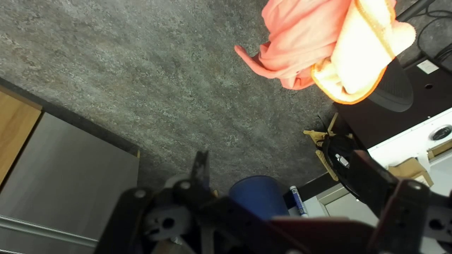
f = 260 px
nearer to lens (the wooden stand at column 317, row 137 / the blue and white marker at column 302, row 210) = wooden stand
